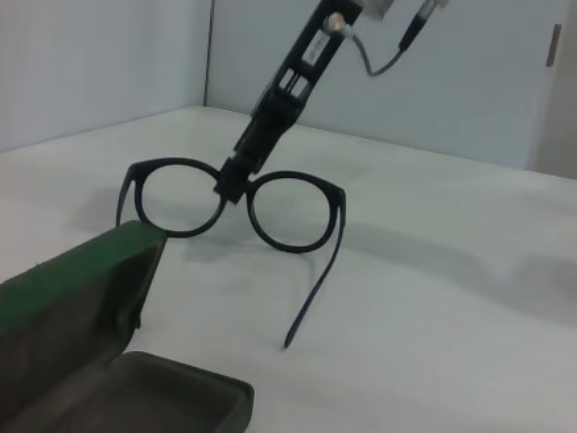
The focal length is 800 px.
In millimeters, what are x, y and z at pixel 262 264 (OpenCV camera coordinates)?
(-17, 31, 519)

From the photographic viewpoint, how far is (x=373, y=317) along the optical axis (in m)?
0.46

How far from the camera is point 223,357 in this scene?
1.312 ft

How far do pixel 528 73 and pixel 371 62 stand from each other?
0.17 m

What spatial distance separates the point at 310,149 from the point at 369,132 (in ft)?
0.34

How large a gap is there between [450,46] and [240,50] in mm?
240

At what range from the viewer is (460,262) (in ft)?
1.86

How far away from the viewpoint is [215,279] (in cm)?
48.8

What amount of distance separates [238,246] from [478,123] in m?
0.41

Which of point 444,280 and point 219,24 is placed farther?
point 219,24

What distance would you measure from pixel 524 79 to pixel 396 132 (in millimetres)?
145

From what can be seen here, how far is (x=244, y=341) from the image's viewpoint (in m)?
0.42

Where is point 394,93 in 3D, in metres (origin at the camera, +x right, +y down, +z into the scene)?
(0.116, -0.136, 0.881)

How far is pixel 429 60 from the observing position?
0.86 metres

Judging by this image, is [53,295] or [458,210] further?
[458,210]

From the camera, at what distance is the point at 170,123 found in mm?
854

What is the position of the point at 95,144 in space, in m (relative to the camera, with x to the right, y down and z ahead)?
(-0.177, -0.066, 0.737)

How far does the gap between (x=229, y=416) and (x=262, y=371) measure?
6.4 centimetres

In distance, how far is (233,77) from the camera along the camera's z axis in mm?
942

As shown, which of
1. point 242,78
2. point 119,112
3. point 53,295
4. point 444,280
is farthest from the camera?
point 242,78

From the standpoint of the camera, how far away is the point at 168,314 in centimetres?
43.6

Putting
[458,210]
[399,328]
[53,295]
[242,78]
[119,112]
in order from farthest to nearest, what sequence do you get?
1. [242,78]
2. [119,112]
3. [458,210]
4. [399,328]
5. [53,295]

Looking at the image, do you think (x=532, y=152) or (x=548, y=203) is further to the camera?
(x=532, y=152)
